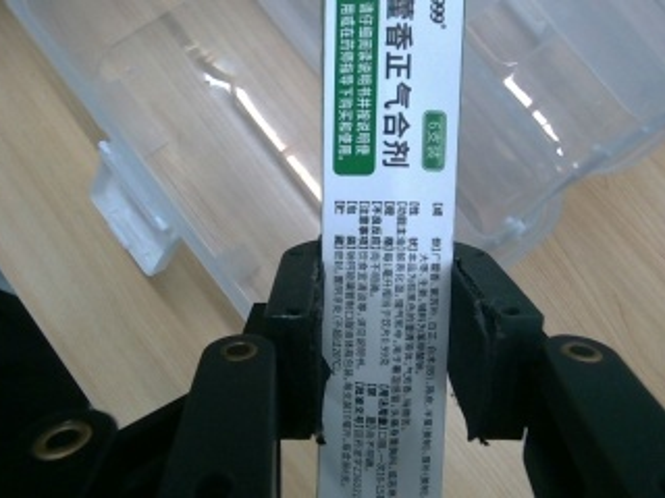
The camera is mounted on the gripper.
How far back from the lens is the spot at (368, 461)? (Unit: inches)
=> 3.8 inches or so.
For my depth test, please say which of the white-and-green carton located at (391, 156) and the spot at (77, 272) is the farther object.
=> The spot at (77, 272) is further.
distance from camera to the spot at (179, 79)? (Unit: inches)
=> Roughly 14.1 inches from the viewpoint.
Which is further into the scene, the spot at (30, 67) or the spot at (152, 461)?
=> The spot at (30, 67) is further.
